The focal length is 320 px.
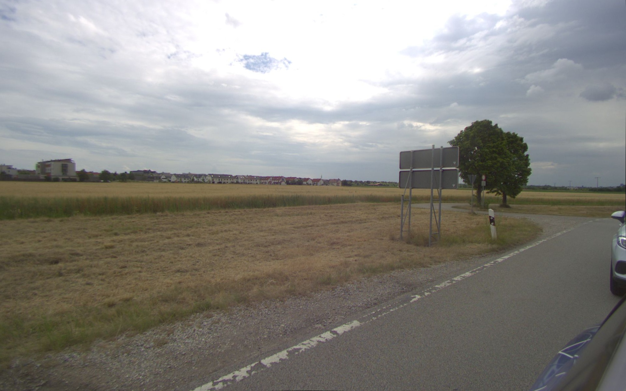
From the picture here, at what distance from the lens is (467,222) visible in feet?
50.0

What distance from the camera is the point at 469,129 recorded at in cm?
3073

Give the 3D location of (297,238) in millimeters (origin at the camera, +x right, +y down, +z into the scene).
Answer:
(-352, 1481, 10507)

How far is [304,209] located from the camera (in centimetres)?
2210

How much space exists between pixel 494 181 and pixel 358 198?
13.0m

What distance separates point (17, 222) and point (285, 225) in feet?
32.4

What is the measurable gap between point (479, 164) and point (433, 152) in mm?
24022

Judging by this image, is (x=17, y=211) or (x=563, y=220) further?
(x=563, y=220)

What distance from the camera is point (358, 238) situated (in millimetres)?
10553

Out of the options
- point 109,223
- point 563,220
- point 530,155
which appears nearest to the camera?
point 109,223

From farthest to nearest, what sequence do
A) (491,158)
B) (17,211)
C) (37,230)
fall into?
(491,158) → (17,211) → (37,230)

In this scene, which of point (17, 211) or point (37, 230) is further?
point (17, 211)

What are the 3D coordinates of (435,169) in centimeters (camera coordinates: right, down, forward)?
(379, -65, 972)

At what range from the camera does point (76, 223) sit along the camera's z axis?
12.2 m

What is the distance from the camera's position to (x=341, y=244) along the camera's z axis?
9665 mm

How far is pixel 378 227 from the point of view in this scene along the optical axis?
516 inches

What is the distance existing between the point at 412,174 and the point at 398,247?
3.01 m

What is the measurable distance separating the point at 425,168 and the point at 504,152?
25773mm

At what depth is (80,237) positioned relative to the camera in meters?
9.76

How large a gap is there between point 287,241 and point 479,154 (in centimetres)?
2635

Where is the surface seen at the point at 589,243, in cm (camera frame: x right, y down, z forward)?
(829, 146, 956)

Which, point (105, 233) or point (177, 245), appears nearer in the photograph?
point (177, 245)

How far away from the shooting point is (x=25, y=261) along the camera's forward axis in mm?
6513
